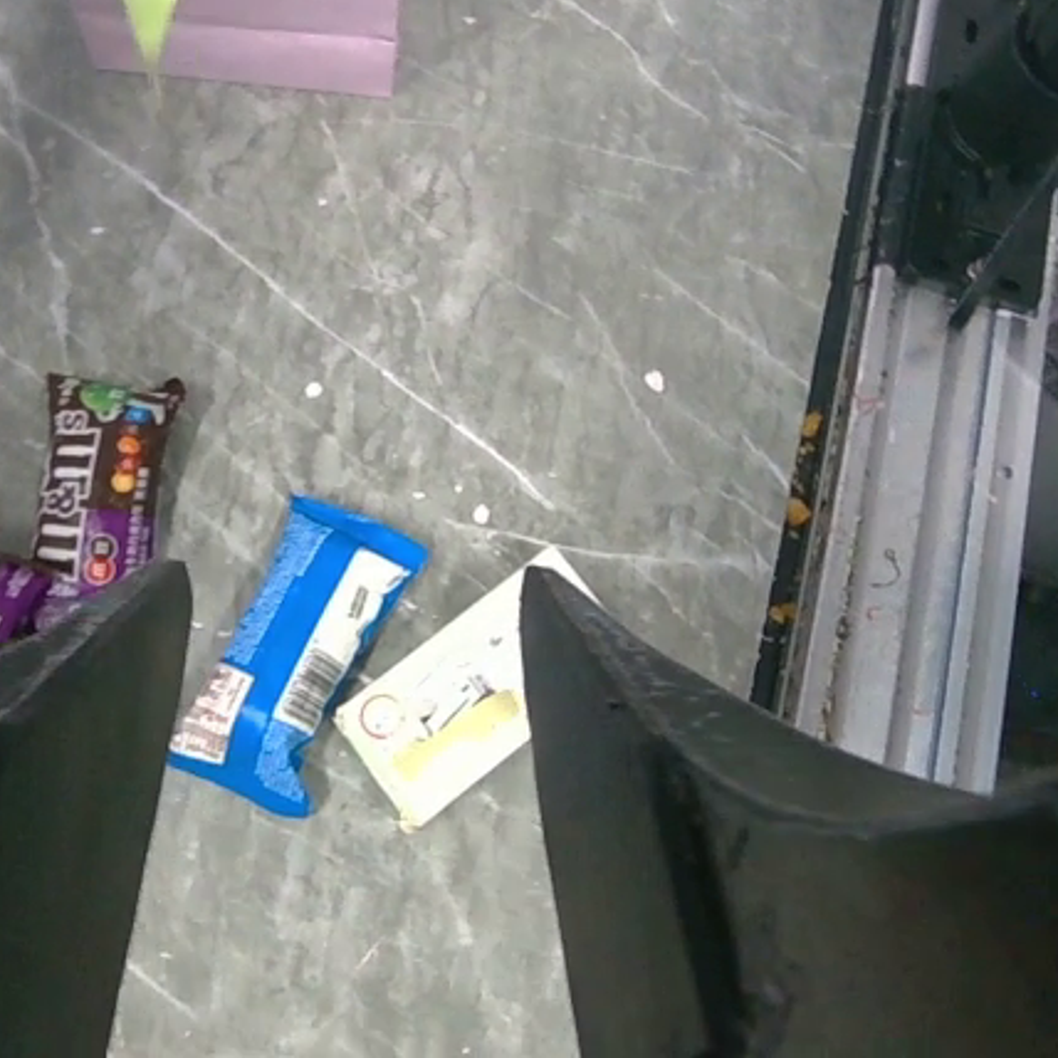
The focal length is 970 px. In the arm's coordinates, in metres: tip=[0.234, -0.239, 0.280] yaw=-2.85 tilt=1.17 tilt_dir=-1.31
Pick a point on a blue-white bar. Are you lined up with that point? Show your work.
Blue-white bar: pixel (295, 651)
Spot straight below the gripper: (363, 701)
Offset right in the picture ≈ -0.027 m
Offset up in the picture ≈ 0.018 m
Picture right, in the arm's axes = (cos(yaw), sin(yaw)) = (cos(-2.85), sin(-2.85)) = (-0.958, -0.287)
Picture up, in the arm's axes = (-sin(yaw), cos(yaw)) = (0.287, -0.958)
Move = offset right × picture right + offset up × picture up = -0.027 × (-0.958, -0.287) + 0.018 × (0.287, -0.958) = (0.031, -0.009) m
New position = tip + move = (0.234, -0.239) + (0.031, -0.009) = (0.265, -0.248) m
Length of the move = √(0.031² + (-0.009)²) = 0.032 m
Lined up (within 0.02 m)? 0.032 ≥ 0.02, so no
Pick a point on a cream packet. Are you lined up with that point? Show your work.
Cream packet: pixel (456, 713)
Spot straight below the gripper: (363, 701)
Offset right in the picture ≈ 0.035 m
Offset up in the picture ≈ -0.004 m
Picture right, in the arm's axes = (cos(yaw), sin(yaw)) = (cos(-2.85), sin(-2.85)) = (-0.958, -0.287)
Picture up, in the arm's axes = (-sin(yaw), cos(yaw)) = (0.287, -0.958)
Move = offset right × picture right + offset up × picture up = 0.035 × (-0.958, -0.287) + (-0.004) × (0.287, -0.958) = (-0.035, -0.006) m
New position = tip + move = (0.234, -0.239) + (-0.035, -0.006) = (0.199, -0.245) m
Length of the move = √((-0.035)² + (-0.006)²) = 0.036 m
Lined up (within 0.02 m)? 0.036 ≥ 0.02, so no
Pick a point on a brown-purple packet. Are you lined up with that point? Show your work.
Brown-purple packet: pixel (97, 478)
Spot straight below the gripper: (363, 701)
Offset right in the picture ≈ -0.110 m
Offset up in the picture ≈ 0.088 m
Picture right, in the arm's axes = (cos(yaw), sin(yaw)) = (cos(-2.85), sin(-2.85)) = (-0.958, -0.287)
Picture up, in the arm's axes = (-sin(yaw), cos(yaw)) = (0.287, -0.958)
Move = offset right × picture right + offset up × picture up = -0.110 × (-0.958, -0.287) + 0.088 × (0.287, -0.958) = (0.131, -0.053) m
New position = tip + move = (0.234, -0.239) + (0.131, -0.053) = (0.365, -0.292) m
Length of the move = √(0.131² + (-0.053)²) = 0.141 m
Lined up (within 0.02 m)? 0.141 ≥ 0.02, so no
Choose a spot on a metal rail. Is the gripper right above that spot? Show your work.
Metal rail: pixel (888, 367)
Spot straight below the gripper: (363, 701)
Offset right in the picture ≈ 0.253 m
Offset up in the picture ≈ 0.160 m
Picture right, in the arm's axes = (cos(yaw), sin(yaw)) = (cos(-2.85), sin(-2.85)) = (-0.958, -0.287)
Picture up, in the arm's axes = (-sin(yaw), cos(yaw)) = (0.287, -0.958)
Move = offset right × picture right + offset up × picture up = 0.253 × (-0.958, -0.287) + 0.160 × (0.287, -0.958) = (-0.196, -0.226) m
New position = tip + move = (0.234, -0.239) + (-0.196, -0.226) = (0.038, -0.465) m
Length of the move = √((-0.196)² + (-0.226)²) = 0.299 m
Lined up (within 0.02 m)? 0.299 ≥ 0.02, so no
